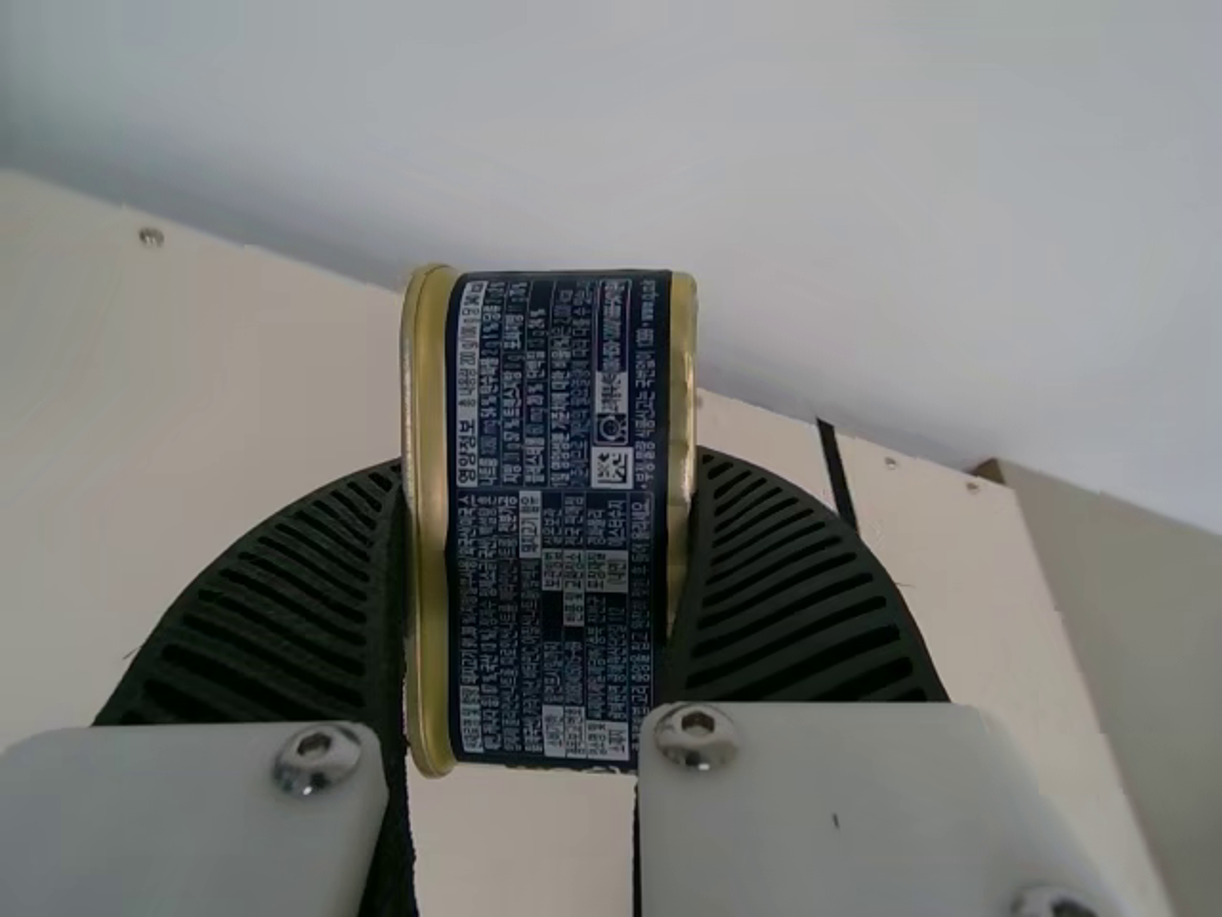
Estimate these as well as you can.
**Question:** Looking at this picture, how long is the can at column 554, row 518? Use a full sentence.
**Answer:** In the real world, the longest dimension of the can at column 554, row 518 is about 7.8 centimetres.

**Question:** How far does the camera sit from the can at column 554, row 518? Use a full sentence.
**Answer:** The picture puts the can at column 554, row 518 at a depth of 11.4 centimetres.

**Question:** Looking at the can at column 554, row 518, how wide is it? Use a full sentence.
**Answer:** The can at column 554, row 518 measures 4.3 centimetres across.

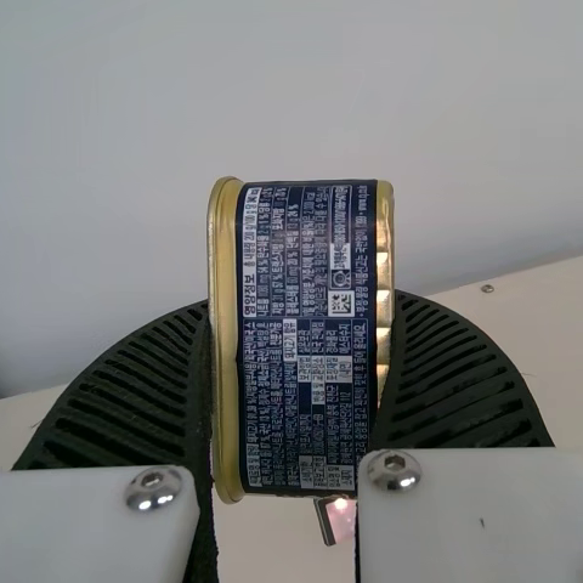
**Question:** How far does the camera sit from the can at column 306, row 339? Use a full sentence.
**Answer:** The picture puts the can at column 306, row 339 at a depth of 11.3 centimetres.

